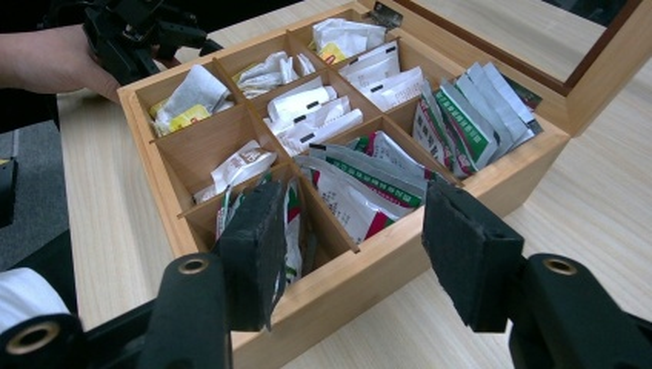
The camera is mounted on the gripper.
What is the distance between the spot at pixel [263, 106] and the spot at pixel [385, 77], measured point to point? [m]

Close to 0.106 metres.

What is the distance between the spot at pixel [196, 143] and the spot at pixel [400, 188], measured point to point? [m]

Close to 0.150 metres.

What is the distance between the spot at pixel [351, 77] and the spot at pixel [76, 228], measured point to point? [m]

Close to 0.259 metres.

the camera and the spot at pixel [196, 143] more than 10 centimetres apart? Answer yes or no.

yes

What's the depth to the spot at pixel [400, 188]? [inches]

Approximately 7.4 inches.

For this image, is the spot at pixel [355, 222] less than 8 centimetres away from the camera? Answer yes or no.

no

